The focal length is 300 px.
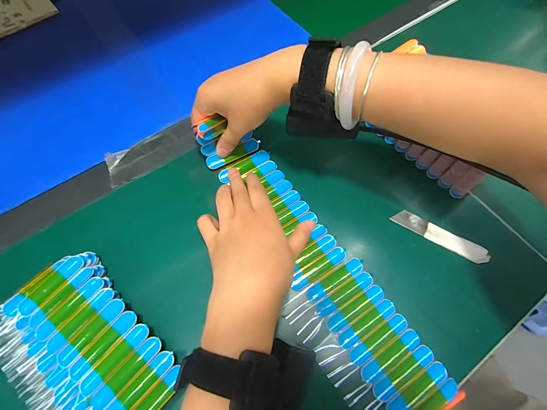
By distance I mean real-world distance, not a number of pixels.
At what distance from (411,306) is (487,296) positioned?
75mm

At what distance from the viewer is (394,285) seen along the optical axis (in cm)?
28.2

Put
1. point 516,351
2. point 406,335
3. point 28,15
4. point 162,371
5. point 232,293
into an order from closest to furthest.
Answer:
point 232,293
point 162,371
point 406,335
point 28,15
point 516,351

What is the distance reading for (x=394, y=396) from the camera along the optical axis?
24.0 cm

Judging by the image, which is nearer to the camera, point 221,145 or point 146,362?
point 146,362

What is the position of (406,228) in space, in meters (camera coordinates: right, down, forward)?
(0.139, 0.024, 0.307)

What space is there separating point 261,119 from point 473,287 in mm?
259

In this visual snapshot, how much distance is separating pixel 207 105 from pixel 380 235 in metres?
0.214

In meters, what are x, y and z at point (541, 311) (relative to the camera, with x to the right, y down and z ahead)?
(0.820, 0.327, 0.884)

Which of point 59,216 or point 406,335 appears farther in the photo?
point 59,216

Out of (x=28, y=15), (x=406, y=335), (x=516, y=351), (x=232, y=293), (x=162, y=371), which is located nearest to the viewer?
(x=232, y=293)

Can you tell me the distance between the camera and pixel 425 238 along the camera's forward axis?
304 millimetres

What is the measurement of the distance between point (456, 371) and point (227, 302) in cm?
20.9

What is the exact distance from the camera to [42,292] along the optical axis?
0.268m

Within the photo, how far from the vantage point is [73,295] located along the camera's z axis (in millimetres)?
265

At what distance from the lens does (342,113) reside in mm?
234

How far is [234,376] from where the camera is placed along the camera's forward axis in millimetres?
180

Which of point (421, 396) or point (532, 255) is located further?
point (532, 255)

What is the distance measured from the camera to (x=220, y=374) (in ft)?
0.599

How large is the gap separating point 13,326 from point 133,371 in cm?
12.0

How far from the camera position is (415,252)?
29.8 centimetres

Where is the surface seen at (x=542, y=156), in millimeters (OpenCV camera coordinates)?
(172, -31, 187)

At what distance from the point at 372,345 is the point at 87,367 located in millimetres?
236
